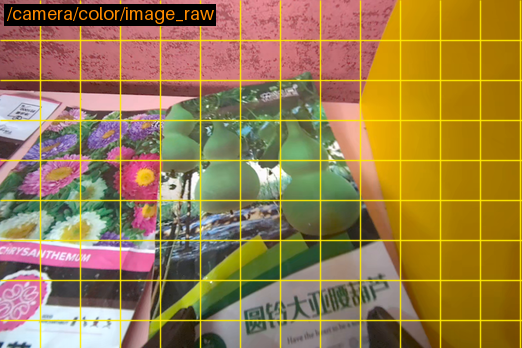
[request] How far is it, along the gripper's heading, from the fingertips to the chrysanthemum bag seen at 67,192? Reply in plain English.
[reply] That'd be 57 millimeters.
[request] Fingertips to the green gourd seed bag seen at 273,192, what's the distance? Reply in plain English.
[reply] It measures 62 millimeters.
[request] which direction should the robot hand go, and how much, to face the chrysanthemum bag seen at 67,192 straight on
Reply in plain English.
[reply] Jog 128 millimeters to the left and 29 millimeters up.
